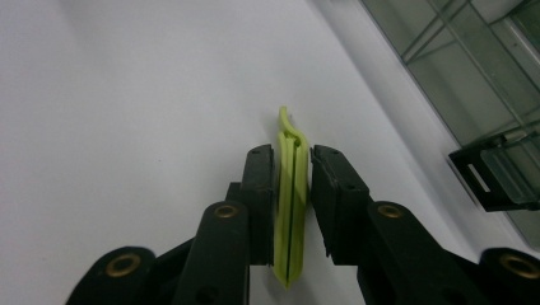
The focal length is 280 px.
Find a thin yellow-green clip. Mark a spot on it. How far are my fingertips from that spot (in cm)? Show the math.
Where the fingertips would meet: pixel (291, 168), depth ~ 11.2 cm
Thin yellow-green clip: pixel (287, 234), depth ~ 8.6 cm
Forward = object depth - fingertip depth = 8.6 - 11.2 = -2.6 cm
Right of the fingertips ~ -0.3 cm
Down from the fingertips ~ 1.9 cm
Straight-line distance = sqrt(forward**2 + right**2 + down**2) = sqrt((-2.6)**2 + (-0.3)**2 + 1.9**2) = 3.2 cm
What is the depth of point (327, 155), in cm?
8.5
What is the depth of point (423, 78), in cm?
12.2
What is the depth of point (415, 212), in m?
0.11
